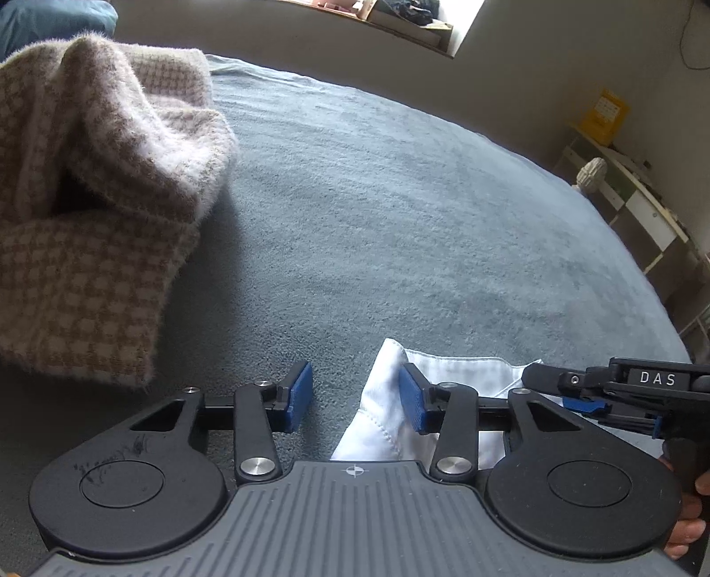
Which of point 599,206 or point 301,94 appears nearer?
point 301,94

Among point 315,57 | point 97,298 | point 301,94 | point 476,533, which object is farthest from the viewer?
point 315,57

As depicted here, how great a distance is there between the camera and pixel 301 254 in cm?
22.1

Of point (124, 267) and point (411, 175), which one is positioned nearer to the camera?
point (124, 267)

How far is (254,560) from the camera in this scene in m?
0.04

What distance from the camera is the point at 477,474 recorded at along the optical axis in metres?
0.06

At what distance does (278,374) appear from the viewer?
0.16m

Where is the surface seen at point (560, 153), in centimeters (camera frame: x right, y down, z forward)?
(99.2, -68.1, 130.3)

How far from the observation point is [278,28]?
0.87 m

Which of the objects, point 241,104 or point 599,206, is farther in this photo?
point 599,206

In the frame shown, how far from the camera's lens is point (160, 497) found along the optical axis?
0.153ft

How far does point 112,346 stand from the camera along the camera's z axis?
123mm

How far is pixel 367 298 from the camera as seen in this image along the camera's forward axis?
21.7 centimetres

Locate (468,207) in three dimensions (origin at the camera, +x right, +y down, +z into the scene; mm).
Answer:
(130, -101, 368)

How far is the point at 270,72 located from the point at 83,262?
526mm

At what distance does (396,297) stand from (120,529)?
206mm

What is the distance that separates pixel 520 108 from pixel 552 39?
0.38 m

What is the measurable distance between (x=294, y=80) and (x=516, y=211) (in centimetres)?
42.7

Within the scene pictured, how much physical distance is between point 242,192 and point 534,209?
1.439 feet

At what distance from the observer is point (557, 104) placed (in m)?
1.12

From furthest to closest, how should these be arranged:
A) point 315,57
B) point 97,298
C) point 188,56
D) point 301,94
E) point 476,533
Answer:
point 315,57 > point 301,94 > point 188,56 > point 97,298 > point 476,533

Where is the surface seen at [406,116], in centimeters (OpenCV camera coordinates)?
(8.8, -31.9, 53.8)

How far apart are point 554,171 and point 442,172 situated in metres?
1.33
